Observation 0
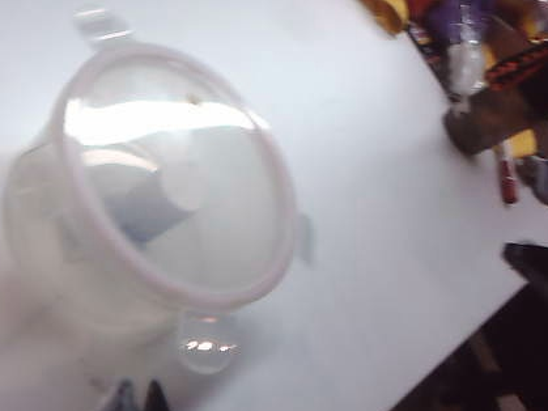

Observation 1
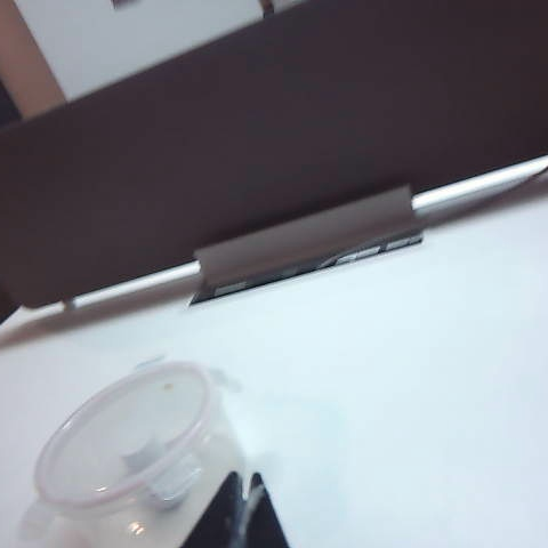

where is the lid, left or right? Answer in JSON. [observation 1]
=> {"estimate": "left"}
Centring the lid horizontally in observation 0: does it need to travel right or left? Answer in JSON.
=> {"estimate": "right"}
